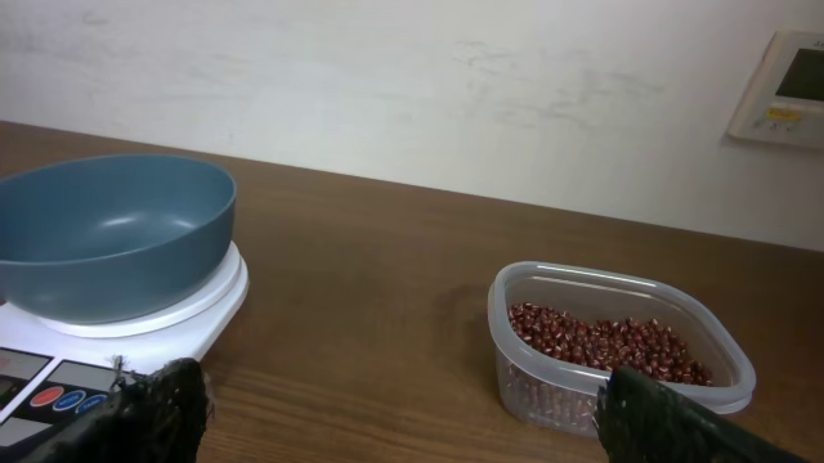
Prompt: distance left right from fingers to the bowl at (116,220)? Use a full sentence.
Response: The arm's lateral step to align the jaws with the bowl at (116,220) is 10.0 inches to the left.

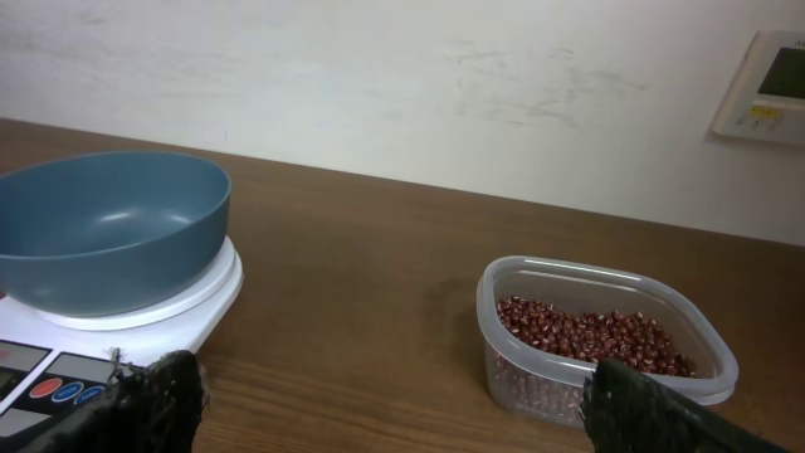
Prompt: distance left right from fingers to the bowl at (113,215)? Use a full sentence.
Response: The arm's lateral step to align the jaws with the bowl at (113,215) is 10.0 inches to the left.

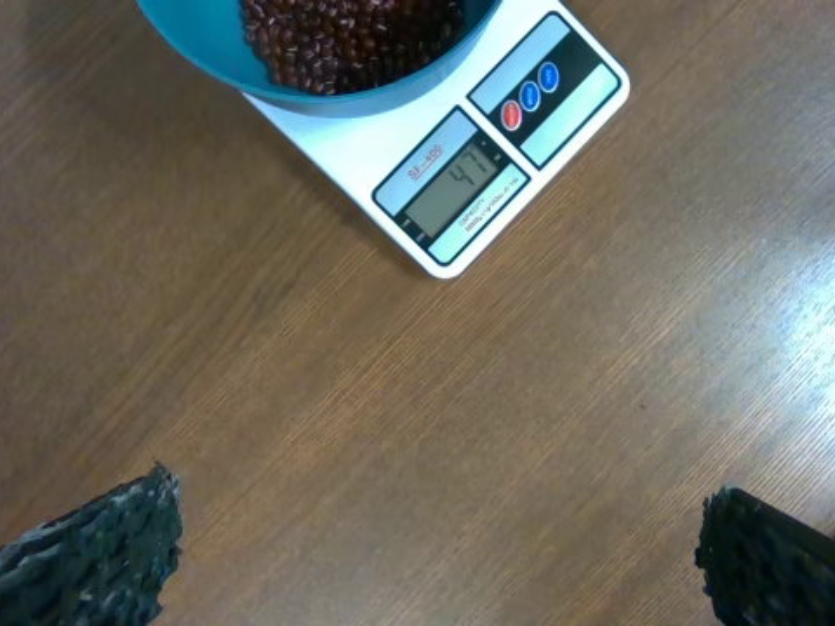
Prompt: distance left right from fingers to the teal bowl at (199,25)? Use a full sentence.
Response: The arm's lateral step to align the jaws with the teal bowl at (199,25) is 4.4 inches to the left.

